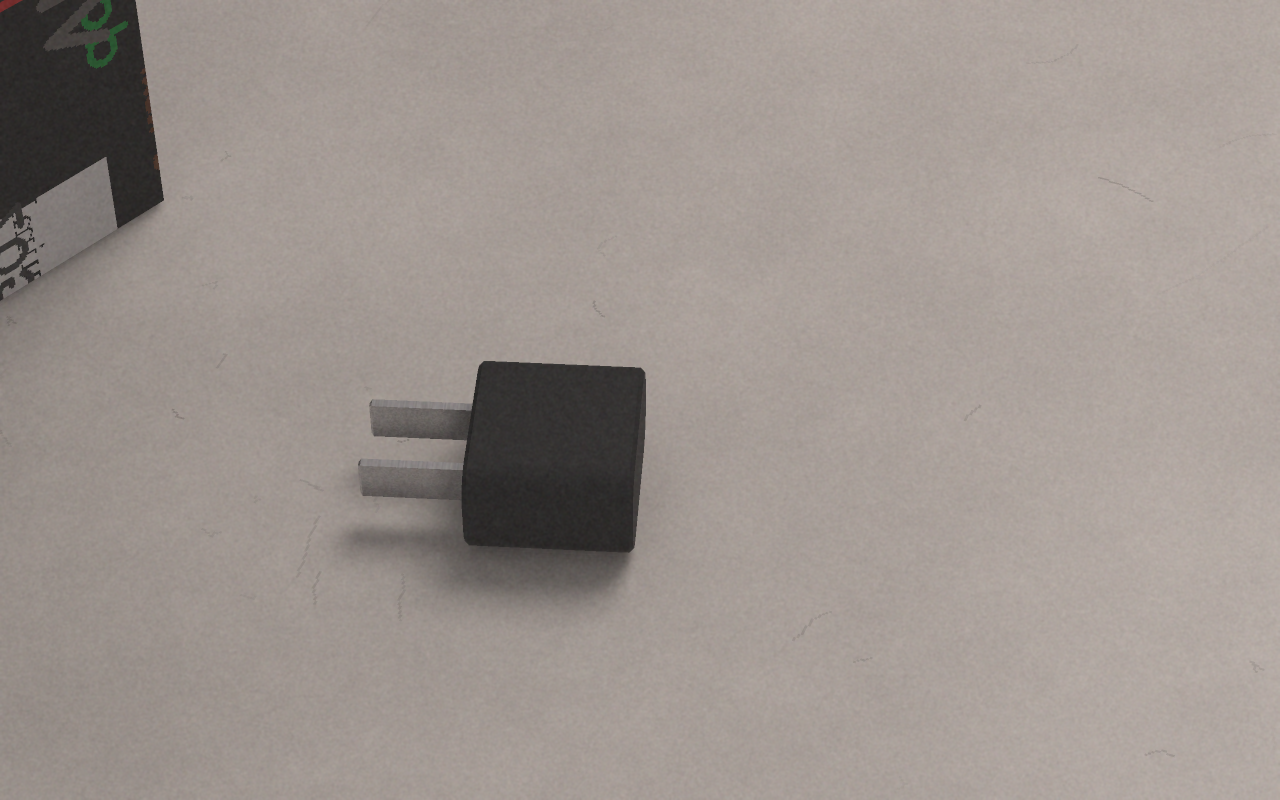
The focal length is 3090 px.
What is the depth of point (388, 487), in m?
0.46
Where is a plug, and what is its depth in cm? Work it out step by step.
Pixel: (528, 455)
Endpoints: (497, 546), (505, 362)
Span in the image = sqrt((505 - 497)**2 + (546 - 362)**2) = 184 px
Actual span ~ 2.9 cm
Depth = focal length * actual span / span in the image = 3090 * 2.9 / 184 = 48.7 cm
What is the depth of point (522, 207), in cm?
51.4
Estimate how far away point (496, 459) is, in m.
0.45
